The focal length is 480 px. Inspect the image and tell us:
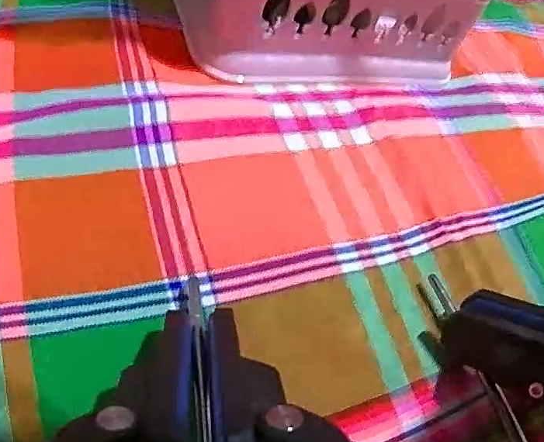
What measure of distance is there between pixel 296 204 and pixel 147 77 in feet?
0.258

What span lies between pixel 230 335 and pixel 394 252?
3.28 inches

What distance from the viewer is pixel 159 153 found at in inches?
6.41

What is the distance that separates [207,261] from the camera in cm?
14.7

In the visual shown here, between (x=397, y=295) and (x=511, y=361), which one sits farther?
(x=397, y=295)

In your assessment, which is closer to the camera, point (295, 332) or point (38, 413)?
point (38, 413)

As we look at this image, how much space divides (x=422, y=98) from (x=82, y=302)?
0.600 feet

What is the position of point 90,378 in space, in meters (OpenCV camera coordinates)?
(-0.048, 0.043, 0.118)

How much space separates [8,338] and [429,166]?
173 millimetres

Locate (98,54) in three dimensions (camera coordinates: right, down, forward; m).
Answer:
(-0.070, -0.069, 0.179)

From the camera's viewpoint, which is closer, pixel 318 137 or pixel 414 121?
pixel 318 137

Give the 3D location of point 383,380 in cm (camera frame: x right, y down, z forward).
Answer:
(3.6, 5.0, 14.2)

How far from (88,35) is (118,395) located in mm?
158

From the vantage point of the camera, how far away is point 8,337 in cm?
11.5

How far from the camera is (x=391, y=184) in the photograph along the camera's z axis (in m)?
0.187

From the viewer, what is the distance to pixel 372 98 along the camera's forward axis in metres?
0.213

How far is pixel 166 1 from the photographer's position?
21.5cm

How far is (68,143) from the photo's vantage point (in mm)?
153

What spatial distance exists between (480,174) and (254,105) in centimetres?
10.9

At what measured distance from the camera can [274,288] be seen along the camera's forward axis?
0.149 m

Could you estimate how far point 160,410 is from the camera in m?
0.082

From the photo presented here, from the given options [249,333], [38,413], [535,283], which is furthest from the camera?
[535,283]

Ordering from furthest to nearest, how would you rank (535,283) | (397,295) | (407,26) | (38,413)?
(407,26)
(535,283)
(397,295)
(38,413)
